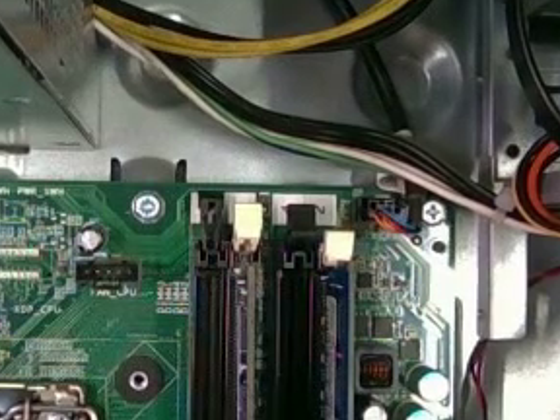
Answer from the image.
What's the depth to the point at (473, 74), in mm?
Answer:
roughly 216 millimetres
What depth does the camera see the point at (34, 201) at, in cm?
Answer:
roughly 18.8 centimetres
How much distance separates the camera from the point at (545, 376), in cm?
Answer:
roughly 22.3 centimetres
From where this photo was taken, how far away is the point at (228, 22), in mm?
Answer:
roughly 207 millimetres
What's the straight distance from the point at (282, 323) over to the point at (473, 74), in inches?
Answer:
roughly 3.4 inches
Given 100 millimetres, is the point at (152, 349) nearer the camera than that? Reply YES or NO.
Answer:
NO
